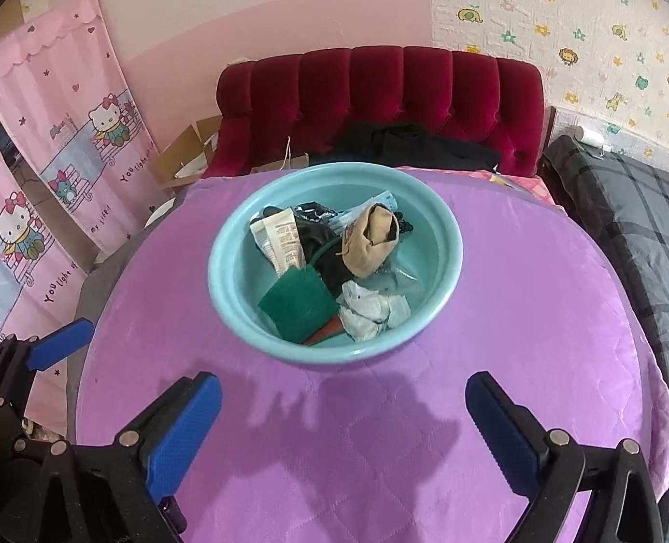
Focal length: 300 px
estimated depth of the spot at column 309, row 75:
35 inches
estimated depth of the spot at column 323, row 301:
12 inches
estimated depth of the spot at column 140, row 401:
12 inches
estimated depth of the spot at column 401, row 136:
32 inches
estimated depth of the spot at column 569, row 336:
11 inches
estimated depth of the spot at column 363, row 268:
12 inches
